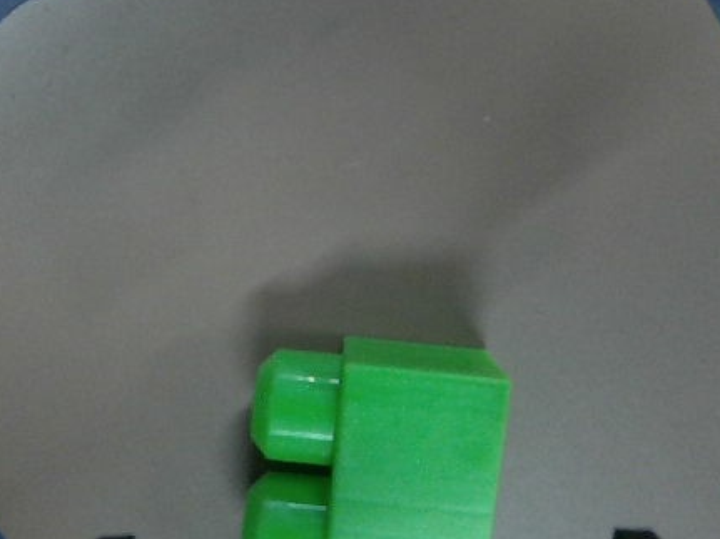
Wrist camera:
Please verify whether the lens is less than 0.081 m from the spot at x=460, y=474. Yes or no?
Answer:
No
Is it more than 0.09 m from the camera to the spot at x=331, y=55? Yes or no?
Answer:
Yes
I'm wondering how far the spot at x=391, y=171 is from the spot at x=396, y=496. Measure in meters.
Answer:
~0.079 m
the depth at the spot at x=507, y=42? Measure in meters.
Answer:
~0.195 m
